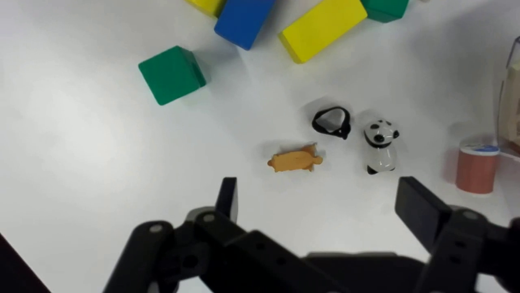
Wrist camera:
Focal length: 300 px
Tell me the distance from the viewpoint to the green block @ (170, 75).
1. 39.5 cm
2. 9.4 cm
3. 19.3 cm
3.
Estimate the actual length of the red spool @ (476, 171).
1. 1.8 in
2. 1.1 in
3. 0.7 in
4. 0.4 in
1.
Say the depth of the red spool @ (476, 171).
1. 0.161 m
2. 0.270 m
2.
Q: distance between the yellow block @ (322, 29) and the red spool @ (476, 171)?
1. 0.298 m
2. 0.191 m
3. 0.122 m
2.
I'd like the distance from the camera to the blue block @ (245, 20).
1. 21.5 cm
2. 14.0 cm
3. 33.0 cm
1.
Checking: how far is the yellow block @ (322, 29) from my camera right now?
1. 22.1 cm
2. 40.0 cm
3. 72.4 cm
1.
